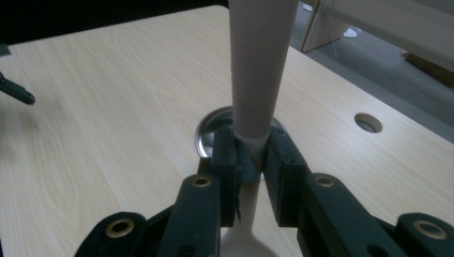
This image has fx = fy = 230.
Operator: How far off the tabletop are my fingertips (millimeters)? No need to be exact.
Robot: 185
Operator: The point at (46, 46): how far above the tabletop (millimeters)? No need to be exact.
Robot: 0
